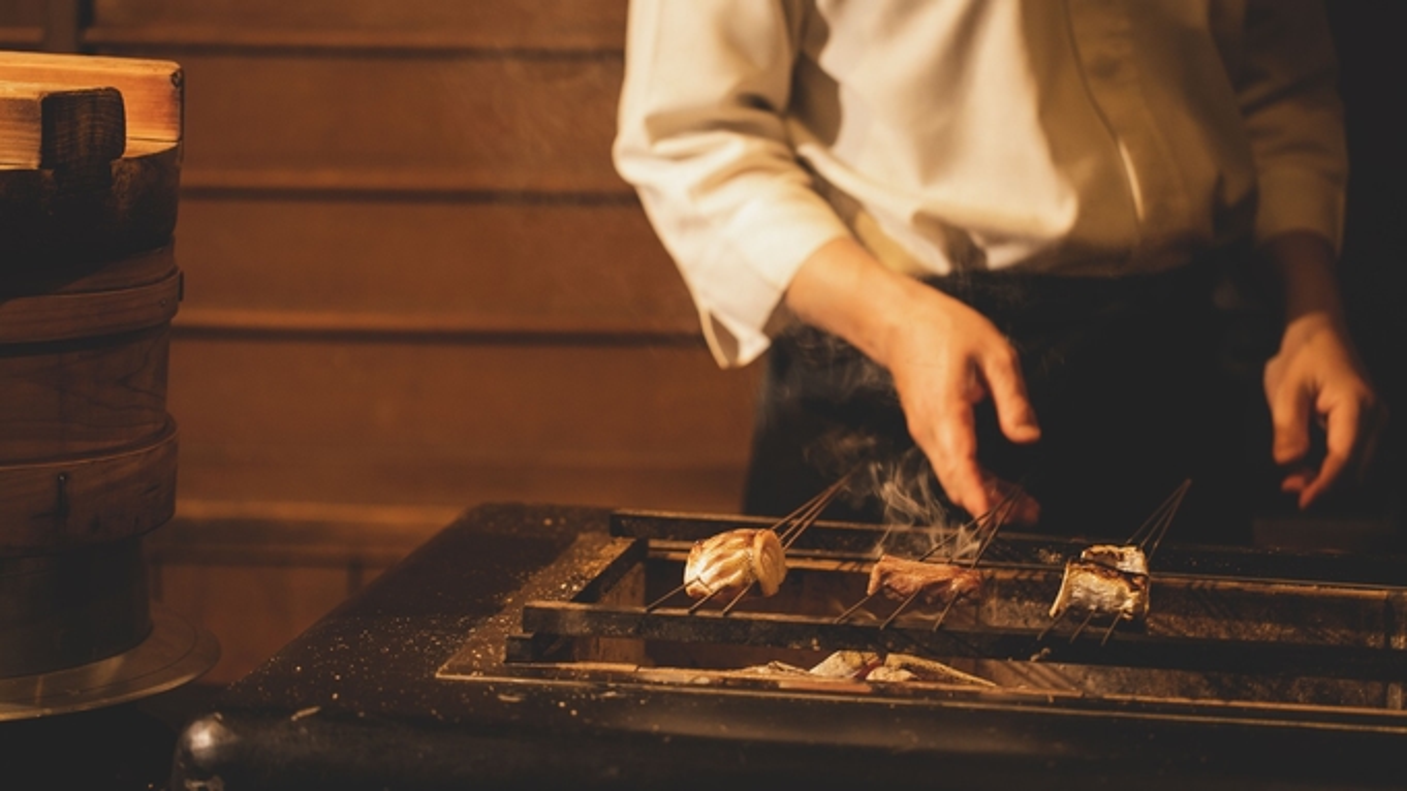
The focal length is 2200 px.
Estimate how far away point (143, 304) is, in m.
1.49
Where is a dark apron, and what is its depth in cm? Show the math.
Location: (1083, 391)
Endpoints: (757, 428), (1261, 395)
Apparent size = sqrt((1261 - 757)^2 + (428 - 395)^2) = 505 px
Physical size: about 42.9 cm
Depth = focal length * physical size / apparent size = 2200 * 42.9 / 505 = 186.9 cm
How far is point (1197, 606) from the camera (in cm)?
157.7
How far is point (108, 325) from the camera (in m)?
1.46
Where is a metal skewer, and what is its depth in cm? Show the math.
Location: (784, 535)
Endpoints: (647, 612), (854, 473)
Apparent size = sqrt((854 - 647)^2 + (612 - 473)^2) = 249 px
Physical size: about 19.1 cm
Depth = focal length * physical size / apparent size = 2200 * 19.1 / 249 = 168.8 cm
